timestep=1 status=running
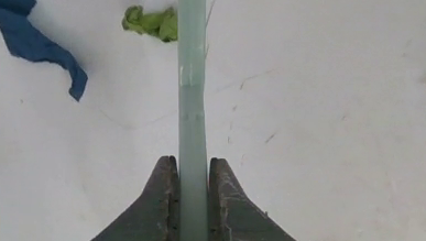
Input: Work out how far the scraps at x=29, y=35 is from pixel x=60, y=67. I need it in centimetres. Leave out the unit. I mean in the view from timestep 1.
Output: 4.1
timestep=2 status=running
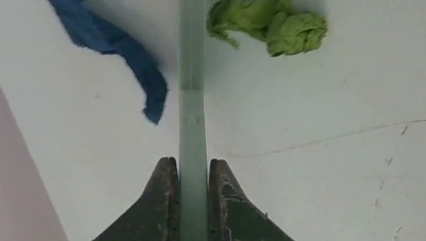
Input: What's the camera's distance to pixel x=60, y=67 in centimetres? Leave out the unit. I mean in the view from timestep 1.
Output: 44.8
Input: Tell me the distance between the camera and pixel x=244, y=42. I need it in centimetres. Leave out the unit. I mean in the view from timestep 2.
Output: 26.6
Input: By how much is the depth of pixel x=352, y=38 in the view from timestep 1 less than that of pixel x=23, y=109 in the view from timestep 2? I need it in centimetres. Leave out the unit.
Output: 10.0
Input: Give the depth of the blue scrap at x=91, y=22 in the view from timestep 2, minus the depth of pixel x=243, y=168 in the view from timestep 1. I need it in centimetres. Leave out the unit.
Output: -7.8
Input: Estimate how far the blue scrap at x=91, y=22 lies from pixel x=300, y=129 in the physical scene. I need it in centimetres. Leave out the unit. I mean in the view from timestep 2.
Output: 15.6
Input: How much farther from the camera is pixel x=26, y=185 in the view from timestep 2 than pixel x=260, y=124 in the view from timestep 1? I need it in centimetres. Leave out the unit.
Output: 16.4
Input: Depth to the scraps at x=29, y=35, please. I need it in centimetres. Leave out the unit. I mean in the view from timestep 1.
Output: 43.8
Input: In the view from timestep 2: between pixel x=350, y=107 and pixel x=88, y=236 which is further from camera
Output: pixel x=88, y=236
